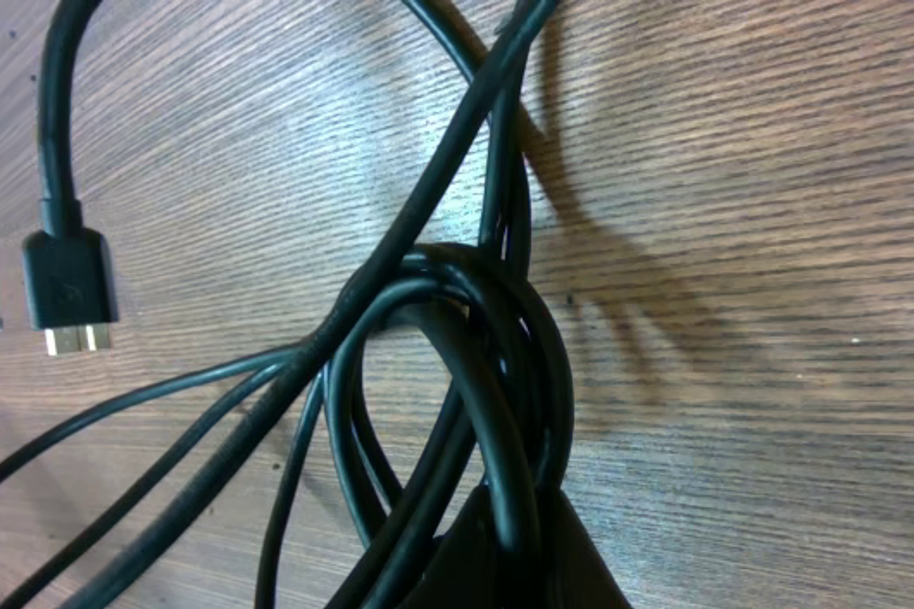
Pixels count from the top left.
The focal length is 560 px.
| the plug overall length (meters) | 0.032 |
